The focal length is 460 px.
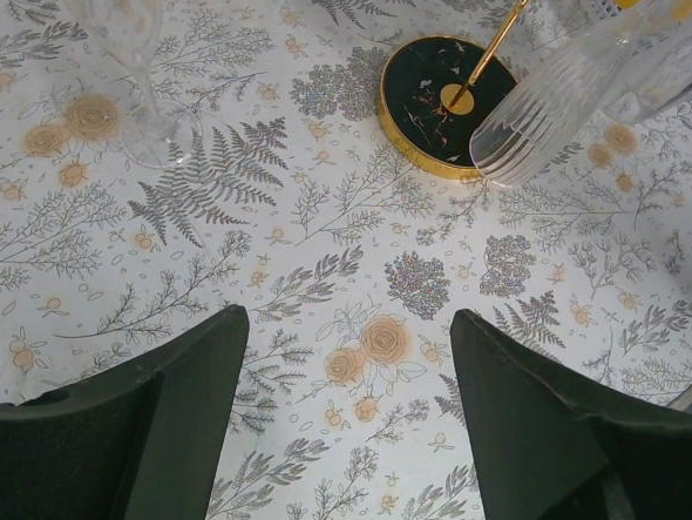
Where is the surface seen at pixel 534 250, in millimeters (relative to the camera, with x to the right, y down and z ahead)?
(181, -9, 435)

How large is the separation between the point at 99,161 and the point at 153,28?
0.150 meters

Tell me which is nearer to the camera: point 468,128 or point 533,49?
point 468,128

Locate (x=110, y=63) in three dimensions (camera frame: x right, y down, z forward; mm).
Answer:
(-211, -176, 409)

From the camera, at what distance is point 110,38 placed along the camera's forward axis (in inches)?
10.47

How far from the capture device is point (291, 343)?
36.7 cm

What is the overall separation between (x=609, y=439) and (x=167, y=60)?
46.4 centimetres

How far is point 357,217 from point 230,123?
14.3 cm

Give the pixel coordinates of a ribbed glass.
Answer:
(551, 112)

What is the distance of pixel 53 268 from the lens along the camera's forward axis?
1.150ft

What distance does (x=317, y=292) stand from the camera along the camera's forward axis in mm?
383

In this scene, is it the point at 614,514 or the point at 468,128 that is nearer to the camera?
the point at 614,514

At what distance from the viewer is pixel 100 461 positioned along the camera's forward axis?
6.5cm

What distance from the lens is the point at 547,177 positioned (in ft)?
1.517

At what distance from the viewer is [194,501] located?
0.102 m

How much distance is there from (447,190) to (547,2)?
0.303 metres

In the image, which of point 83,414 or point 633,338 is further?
point 633,338

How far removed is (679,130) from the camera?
0.519m
